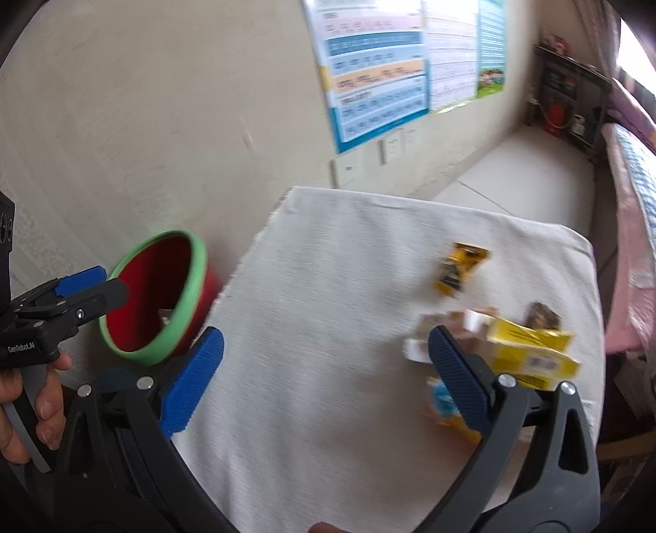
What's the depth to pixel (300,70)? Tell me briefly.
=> From where the picture was taken, pixel (300,70) is about 0.400 metres away.
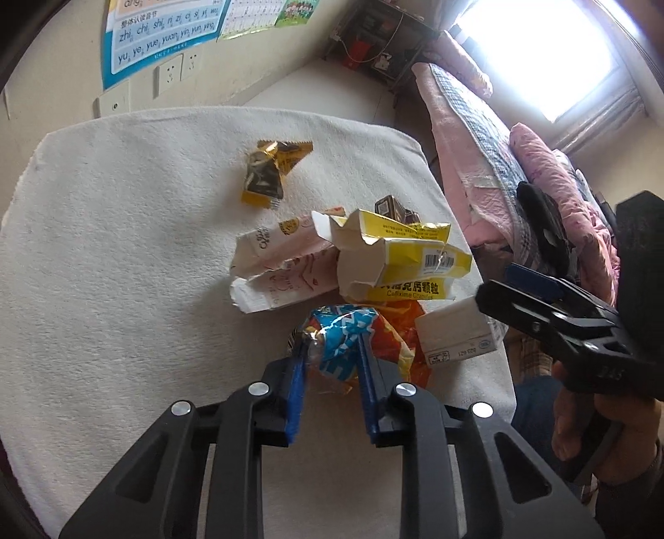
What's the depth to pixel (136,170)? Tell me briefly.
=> From where the picture was taken, pixel (136,170) is about 0.155 metres away.
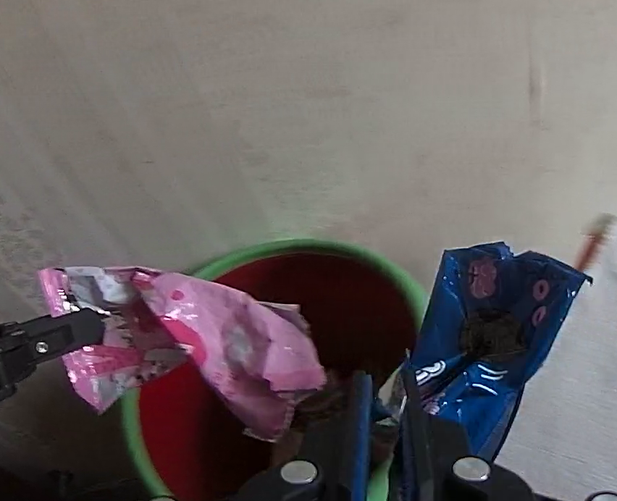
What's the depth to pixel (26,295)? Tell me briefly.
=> From where the picture was taken, pixel (26,295) is about 0.383 metres away.
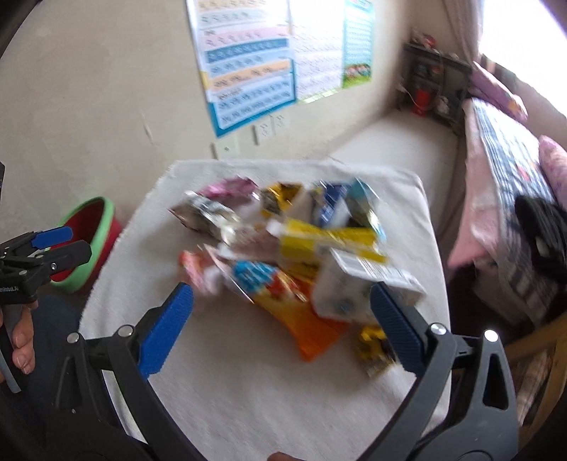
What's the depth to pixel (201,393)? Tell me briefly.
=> From where the picture was taken, pixel (201,393) is about 0.176 metres away.
